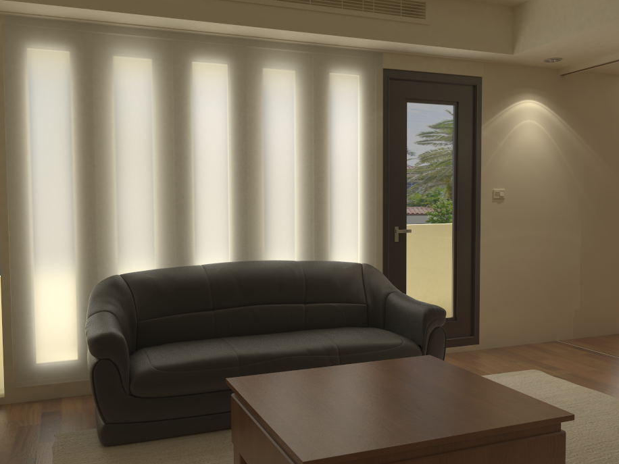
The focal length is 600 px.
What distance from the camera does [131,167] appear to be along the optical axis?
4.25 m

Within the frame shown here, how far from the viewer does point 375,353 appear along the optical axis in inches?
153

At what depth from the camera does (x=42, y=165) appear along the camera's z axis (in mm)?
4036

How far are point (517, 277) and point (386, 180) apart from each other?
1657mm

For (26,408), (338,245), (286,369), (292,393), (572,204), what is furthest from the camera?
(572,204)

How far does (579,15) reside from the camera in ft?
14.7

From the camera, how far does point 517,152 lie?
557 centimetres

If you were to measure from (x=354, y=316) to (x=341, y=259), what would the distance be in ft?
1.96

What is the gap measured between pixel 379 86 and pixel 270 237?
1.56 metres

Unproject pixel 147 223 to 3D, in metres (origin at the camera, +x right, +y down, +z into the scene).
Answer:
(-1.17, -0.06, 4.31)

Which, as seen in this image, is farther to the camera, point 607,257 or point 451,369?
point 607,257

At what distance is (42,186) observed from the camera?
13.3 ft

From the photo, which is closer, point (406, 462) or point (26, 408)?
point (406, 462)

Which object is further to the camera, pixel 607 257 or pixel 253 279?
pixel 607 257

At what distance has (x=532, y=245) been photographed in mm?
5682

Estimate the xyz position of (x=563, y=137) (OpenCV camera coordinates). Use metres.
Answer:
(2.43, -0.90, 5.77)

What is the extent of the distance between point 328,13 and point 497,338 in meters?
3.26

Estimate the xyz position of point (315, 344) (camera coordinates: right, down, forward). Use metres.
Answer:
(0.04, 0.71, 3.78)

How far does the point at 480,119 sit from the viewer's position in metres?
5.40

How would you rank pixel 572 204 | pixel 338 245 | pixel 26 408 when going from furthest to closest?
pixel 572 204
pixel 338 245
pixel 26 408

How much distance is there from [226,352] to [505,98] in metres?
3.55

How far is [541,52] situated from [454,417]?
3.73 metres

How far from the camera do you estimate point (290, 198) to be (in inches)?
186
